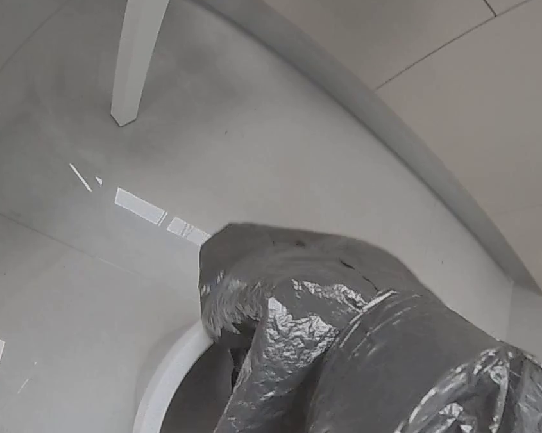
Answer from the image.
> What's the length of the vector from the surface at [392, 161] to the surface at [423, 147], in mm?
~74mm
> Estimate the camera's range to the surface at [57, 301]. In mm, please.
~344mm
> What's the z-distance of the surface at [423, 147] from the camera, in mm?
~642mm
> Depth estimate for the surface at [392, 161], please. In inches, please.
~27.4in
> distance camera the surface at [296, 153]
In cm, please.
~57.0cm
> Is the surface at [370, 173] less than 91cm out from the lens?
Yes
